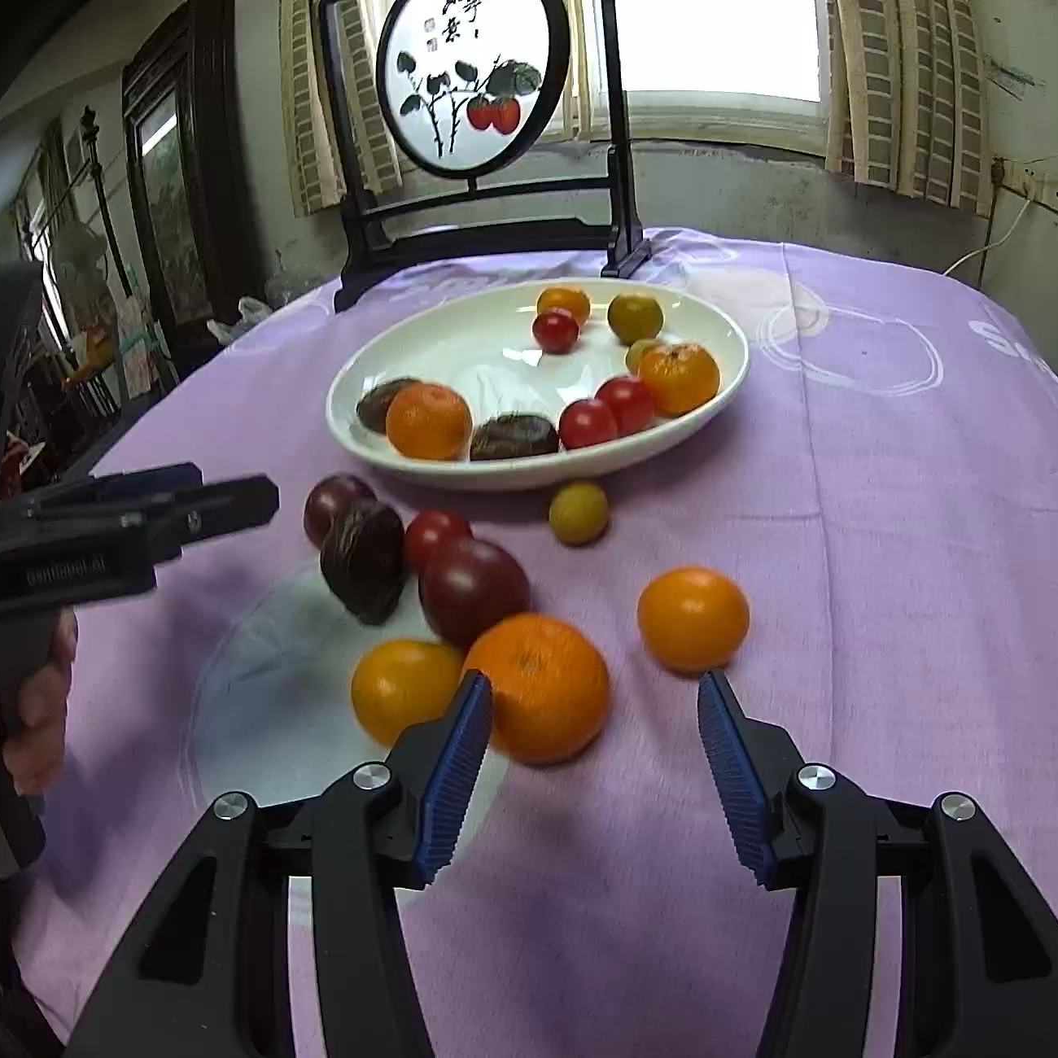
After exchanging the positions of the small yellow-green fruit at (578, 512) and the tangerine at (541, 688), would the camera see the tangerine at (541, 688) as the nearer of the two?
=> no
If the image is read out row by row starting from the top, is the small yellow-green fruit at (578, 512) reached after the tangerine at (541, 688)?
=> no
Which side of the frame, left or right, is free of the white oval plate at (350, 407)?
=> right
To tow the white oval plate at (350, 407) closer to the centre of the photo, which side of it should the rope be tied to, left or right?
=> right
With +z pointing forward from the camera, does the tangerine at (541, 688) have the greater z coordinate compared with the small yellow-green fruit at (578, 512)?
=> no
